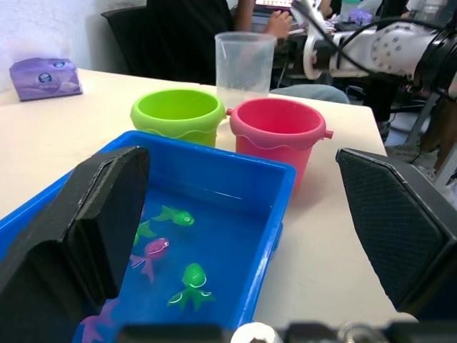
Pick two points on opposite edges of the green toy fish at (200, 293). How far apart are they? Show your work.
True size ≈ 2.6 cm
Edge pixels: (185, 285), (213, 300)
Size in pixels = √((213 − 185)² + (300 − 285)²) = 32 px
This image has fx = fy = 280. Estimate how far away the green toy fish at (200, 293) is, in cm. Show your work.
Depth = focal length × true size / size in pixels = 280 × 2.6 / 32 = 22.8 cm
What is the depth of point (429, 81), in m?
0.326
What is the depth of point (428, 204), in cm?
6.0
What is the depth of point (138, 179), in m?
0.085
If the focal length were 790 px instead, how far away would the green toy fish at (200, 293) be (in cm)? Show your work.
Depth = focal length × true size / size in pixels = 790 × 2.6 / 32 = 64.2 cm
